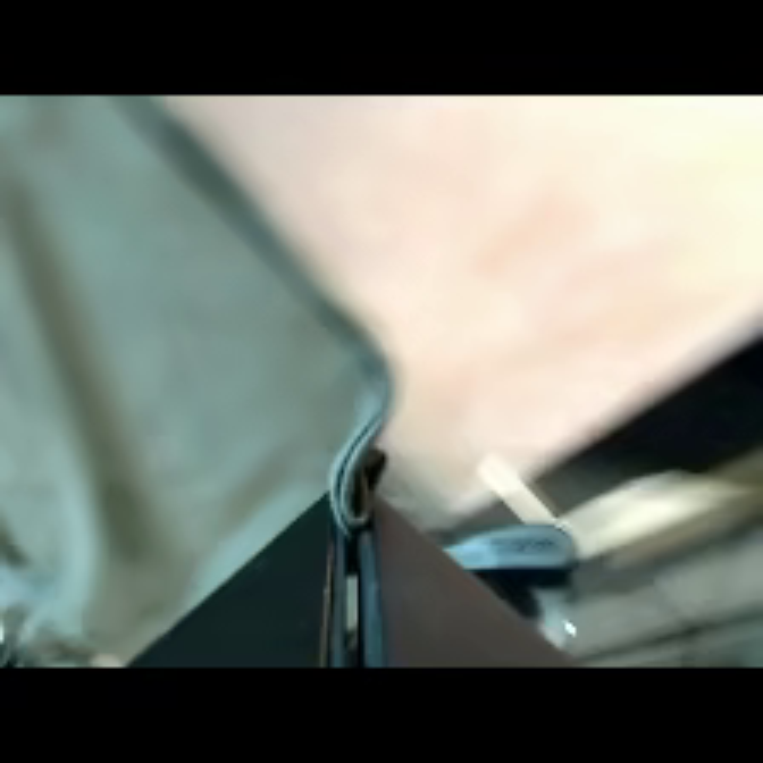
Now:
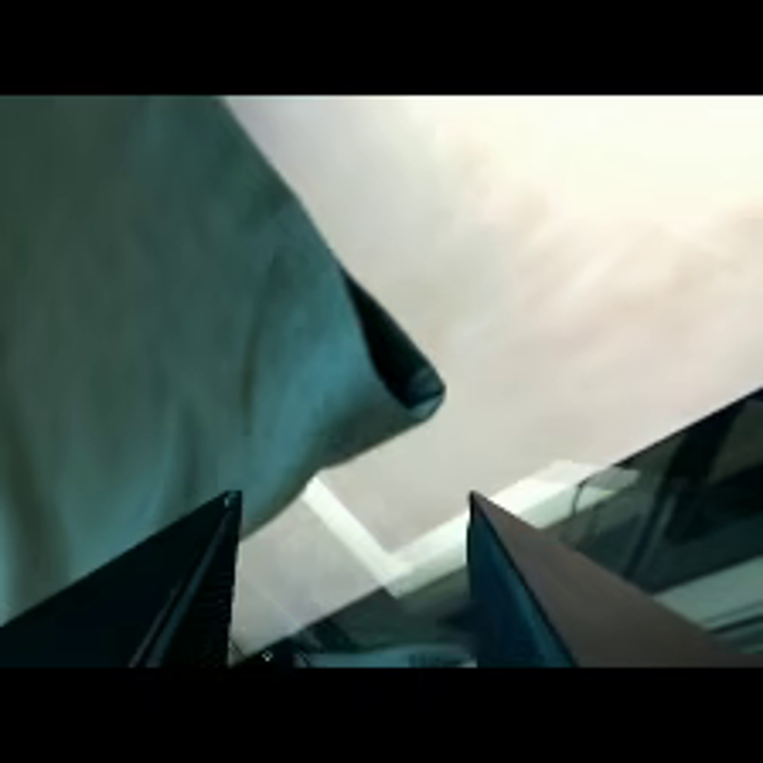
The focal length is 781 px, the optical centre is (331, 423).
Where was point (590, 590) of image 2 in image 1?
on the gripper
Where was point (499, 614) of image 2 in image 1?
on the gripper
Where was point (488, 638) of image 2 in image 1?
on the gripper
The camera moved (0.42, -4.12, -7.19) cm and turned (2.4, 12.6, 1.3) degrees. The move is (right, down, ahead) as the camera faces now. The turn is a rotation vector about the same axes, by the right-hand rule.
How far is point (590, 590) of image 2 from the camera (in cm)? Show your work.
Match in image 1: it moves with the camera, so can't triangulate
Depth by eye ≈ 11.8 cm
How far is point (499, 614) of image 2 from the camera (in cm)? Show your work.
Match in image 1: it moves with the camera, so can't triangulate
Depth by eye ≈ 14.2 cm
